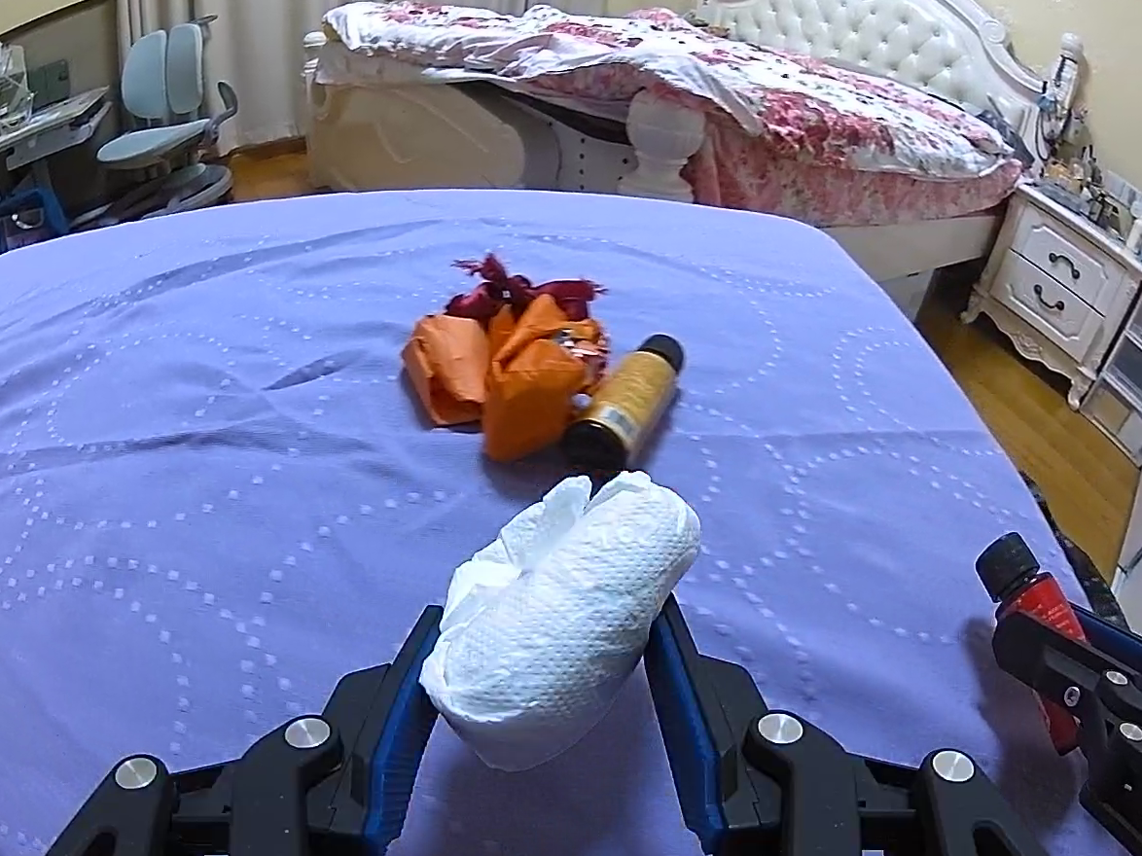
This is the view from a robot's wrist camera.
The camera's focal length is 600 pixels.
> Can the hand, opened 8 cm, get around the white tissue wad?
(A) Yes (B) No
(A)
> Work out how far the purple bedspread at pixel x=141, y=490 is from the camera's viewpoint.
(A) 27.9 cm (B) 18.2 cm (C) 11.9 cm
(B)
